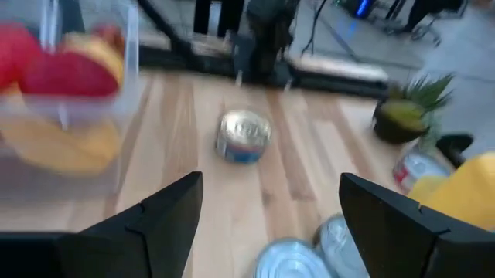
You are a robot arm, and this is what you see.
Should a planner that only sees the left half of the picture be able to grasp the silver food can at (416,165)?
no
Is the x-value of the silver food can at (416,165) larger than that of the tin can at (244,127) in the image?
yes
